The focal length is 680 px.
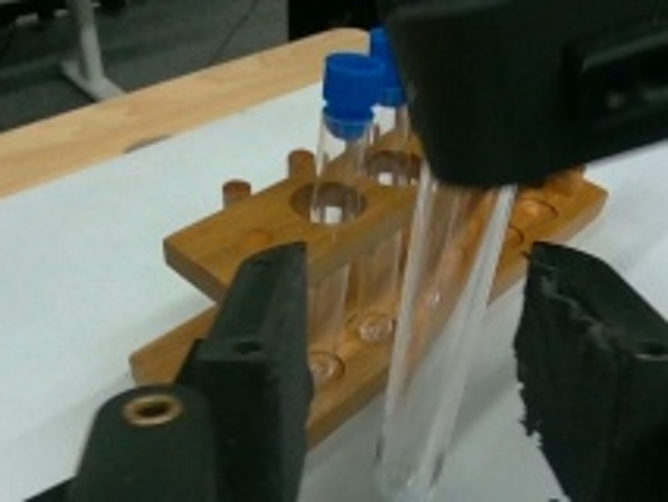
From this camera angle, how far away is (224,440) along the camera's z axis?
7.7 centimetres

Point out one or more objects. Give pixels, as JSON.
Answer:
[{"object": "clear test tube", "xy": [443, 337]}]

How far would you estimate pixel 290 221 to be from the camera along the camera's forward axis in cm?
19.2

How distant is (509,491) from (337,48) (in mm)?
417

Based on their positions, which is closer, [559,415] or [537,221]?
[559,415]

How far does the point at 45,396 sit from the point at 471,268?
196 millimetres

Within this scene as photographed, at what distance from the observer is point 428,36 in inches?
3.14

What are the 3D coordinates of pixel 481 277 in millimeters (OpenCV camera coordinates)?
(22, 4, 103)

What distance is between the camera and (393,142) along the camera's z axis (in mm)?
209

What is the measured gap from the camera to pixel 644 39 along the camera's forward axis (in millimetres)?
76

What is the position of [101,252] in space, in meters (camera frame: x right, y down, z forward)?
(-0.105, 0.001, 0.312)

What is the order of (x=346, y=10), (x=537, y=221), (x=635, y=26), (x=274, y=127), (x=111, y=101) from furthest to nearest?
(x=346, y=10), (x=111, y=101), (x=274, y=127), (x=537, y=221), (x=635, y=26)

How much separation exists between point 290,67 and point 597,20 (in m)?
0.47

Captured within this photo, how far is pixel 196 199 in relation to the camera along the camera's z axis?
0.35 m

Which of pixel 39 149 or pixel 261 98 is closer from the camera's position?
pixel 39 149

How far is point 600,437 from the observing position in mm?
75

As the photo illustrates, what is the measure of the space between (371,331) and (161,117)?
0.26 m

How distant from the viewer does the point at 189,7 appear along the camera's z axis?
7.531 ft
